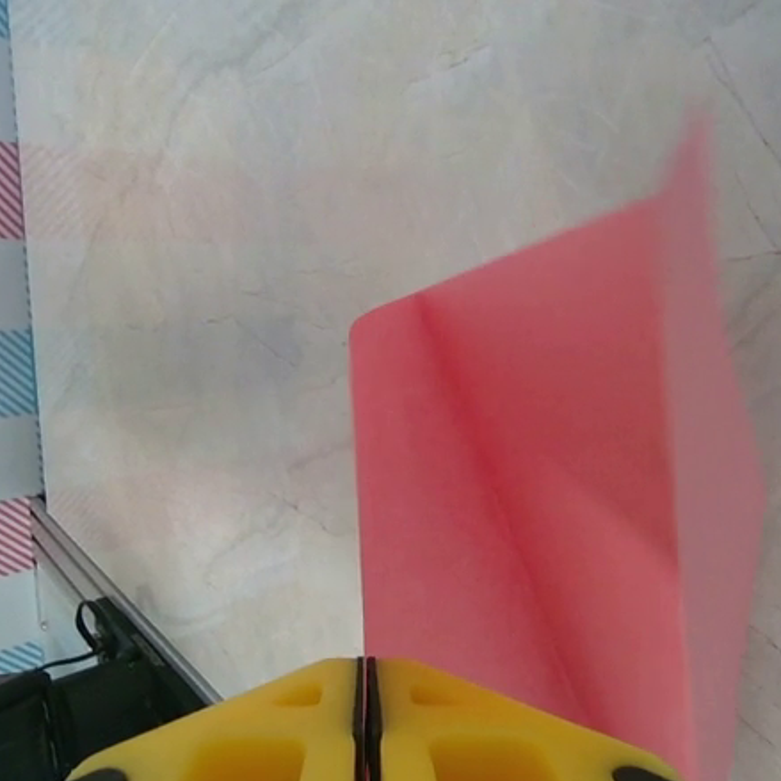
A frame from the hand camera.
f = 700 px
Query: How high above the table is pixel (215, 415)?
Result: 0.0 cm
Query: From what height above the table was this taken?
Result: 17.9 cm
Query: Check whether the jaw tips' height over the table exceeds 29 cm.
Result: no
